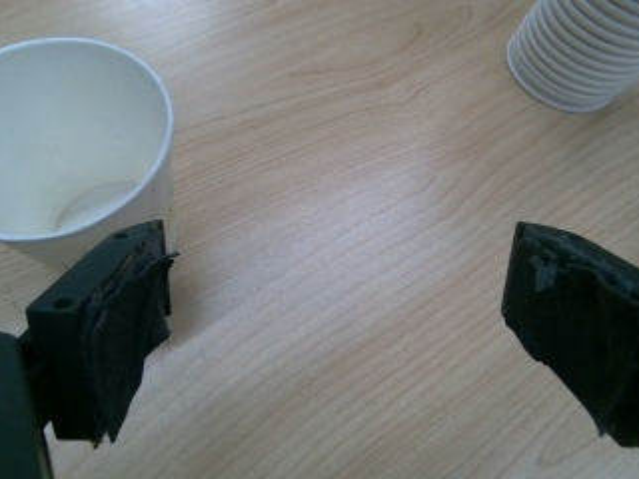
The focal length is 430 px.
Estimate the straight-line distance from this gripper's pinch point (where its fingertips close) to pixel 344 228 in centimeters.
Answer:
9.9

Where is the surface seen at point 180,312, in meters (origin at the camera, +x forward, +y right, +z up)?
(0.182, -0.060, -0.031)

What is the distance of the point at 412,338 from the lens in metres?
0.19

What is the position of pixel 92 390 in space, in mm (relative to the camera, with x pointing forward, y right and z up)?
(65, -35, -24)

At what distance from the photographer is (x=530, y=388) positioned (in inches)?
7.60

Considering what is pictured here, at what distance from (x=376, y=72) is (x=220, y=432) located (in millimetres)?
209

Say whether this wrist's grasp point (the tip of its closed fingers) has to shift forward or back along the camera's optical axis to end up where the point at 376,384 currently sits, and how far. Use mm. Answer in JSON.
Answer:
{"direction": "forward", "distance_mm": 70}

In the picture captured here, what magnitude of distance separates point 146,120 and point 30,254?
0.06m

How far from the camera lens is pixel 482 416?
184mm

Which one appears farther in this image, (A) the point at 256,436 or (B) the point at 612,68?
(B) the point at 612,68

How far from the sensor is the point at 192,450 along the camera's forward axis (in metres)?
0.16

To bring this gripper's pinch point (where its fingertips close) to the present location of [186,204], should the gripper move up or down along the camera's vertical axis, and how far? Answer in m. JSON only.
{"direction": "up", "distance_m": 0.023}

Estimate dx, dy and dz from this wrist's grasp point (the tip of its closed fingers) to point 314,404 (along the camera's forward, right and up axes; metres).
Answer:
(0.063, -0.005, -0.060)

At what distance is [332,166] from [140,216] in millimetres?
121

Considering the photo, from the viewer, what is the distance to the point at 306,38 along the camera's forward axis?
0.858 feet

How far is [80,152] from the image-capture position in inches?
6.82

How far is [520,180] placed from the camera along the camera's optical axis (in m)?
0.24

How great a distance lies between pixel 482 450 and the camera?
0.18 metres

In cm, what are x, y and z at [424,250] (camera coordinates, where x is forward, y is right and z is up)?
(21.3, 5.0, -0.5)

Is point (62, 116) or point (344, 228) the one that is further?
point (344, 228)

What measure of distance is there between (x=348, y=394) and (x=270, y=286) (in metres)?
0.06

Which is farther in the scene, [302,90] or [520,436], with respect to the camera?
[302,90]

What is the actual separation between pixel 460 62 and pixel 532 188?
92mm

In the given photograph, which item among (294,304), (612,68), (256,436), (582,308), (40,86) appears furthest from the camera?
(612,68)

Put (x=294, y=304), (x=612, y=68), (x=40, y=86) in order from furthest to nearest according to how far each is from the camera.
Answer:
(x=612, y=68)
(x=294, y=304)
(x=40, y=86)

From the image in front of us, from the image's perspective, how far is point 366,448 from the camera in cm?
17.2

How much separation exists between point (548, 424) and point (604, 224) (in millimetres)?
113
